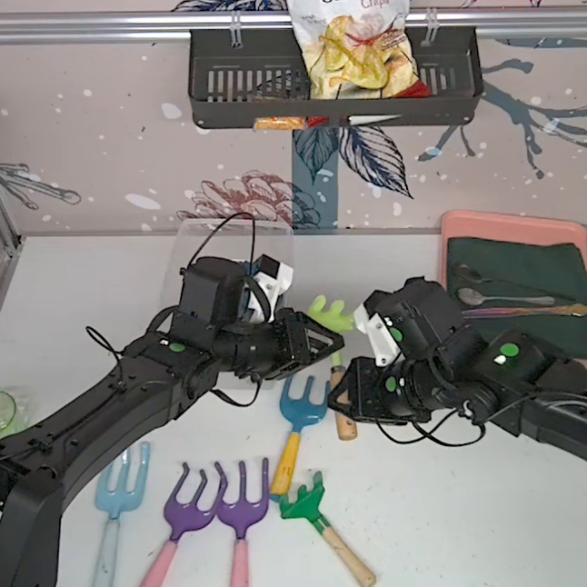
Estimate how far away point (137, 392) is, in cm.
58.5
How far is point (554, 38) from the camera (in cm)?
102.0
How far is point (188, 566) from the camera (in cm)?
85.6
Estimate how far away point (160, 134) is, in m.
1.124
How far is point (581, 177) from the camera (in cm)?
122.1
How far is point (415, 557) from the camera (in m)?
0.861
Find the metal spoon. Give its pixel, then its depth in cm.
(468, 294), 111.0 cm
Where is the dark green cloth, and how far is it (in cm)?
(537, 295), 113.2 cm
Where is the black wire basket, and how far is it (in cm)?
(236, 74), 96.4 cm
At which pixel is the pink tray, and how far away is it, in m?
(544, 231), 1.213 m
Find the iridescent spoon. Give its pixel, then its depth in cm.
(580, 308), 110.5 cm
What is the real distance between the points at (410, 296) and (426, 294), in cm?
1.6
